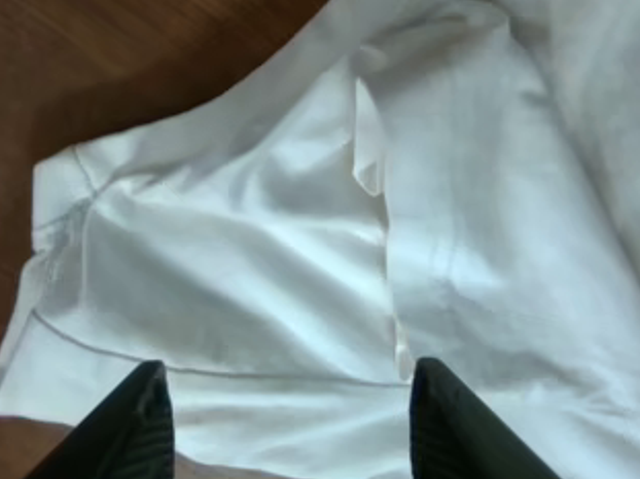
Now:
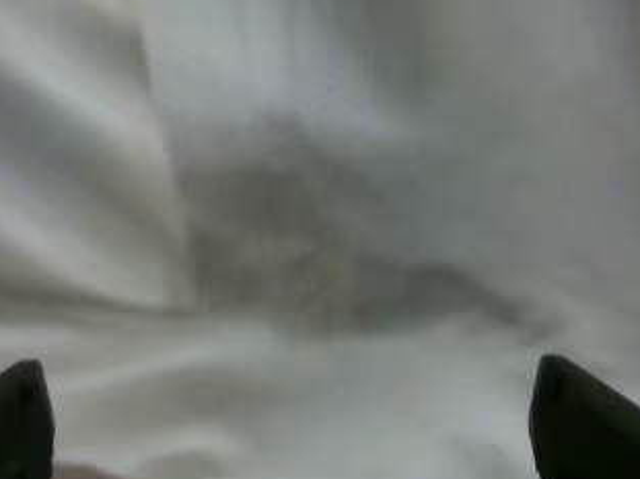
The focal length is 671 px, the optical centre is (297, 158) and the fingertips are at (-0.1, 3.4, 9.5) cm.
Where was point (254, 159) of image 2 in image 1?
[431, 301]
